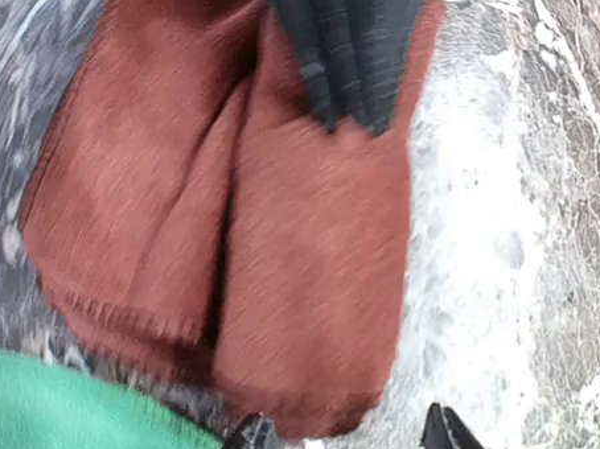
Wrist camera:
### Moving the green towel located at (27, 432) toward the brown towel located at (183, 130): is that a move to the left or to the right in this view?
right

### Is a 3.8 cm forward movement of the gripper going to overshoot the brown towel located at (183, 130) with the fingertips?
nope

### The brown towel located at (183, 130) is the goal: which vertical direction on screen gets the green towel located at (27, 432) there?
up

